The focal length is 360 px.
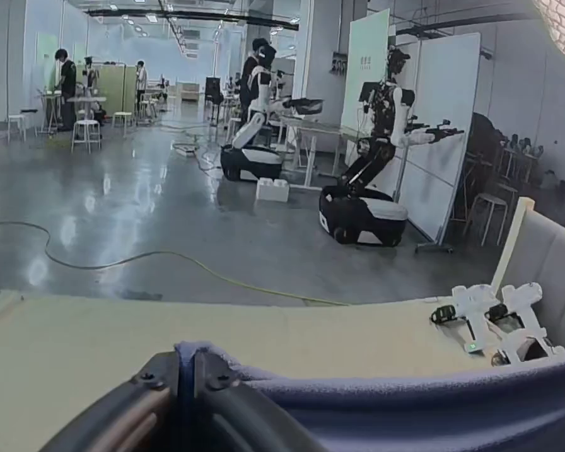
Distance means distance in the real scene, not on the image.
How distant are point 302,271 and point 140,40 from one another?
19.252 feet

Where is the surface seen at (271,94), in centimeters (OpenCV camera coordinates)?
(-8.1, -146.3, 383.0)

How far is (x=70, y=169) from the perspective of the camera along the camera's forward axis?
3555 millimetres

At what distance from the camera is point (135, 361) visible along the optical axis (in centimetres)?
72.1

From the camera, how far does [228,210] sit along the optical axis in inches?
122.82

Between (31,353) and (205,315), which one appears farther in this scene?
(205,315)

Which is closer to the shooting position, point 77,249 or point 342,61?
point 77,249

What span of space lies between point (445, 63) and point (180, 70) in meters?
5.011

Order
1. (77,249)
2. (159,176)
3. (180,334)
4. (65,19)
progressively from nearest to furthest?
(180,334), (77,249), (159,176), (65,19)

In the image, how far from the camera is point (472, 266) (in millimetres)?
2781

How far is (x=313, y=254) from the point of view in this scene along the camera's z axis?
2.562 metres

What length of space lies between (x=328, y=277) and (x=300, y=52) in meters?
4.666

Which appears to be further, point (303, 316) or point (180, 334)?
point (303, 316)

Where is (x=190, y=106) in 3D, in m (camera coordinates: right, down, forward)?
(-1.635, -2.213, 6.192)

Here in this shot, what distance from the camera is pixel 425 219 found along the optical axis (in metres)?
3.163

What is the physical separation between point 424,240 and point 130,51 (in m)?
5.958

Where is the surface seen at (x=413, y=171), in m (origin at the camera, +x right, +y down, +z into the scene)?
(1.308, -0.512, 3.393)

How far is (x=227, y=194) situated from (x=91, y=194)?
1337 millimetres

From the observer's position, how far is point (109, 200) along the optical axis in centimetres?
289.6

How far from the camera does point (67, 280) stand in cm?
166.4

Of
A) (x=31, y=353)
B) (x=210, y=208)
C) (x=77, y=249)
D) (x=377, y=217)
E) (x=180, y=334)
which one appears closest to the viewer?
(x=31, y=353)

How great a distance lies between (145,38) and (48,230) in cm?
525.2

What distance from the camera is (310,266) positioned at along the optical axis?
7.763ft
